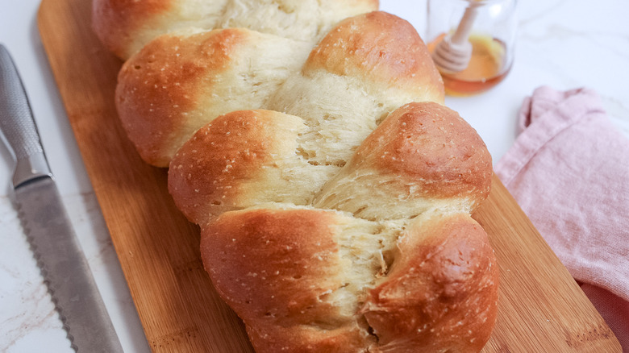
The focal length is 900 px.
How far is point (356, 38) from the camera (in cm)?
50.6
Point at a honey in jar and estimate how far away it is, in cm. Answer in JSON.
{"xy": [477, 67], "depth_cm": 60.2}
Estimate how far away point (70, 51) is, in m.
0.61
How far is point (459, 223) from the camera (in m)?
0.45
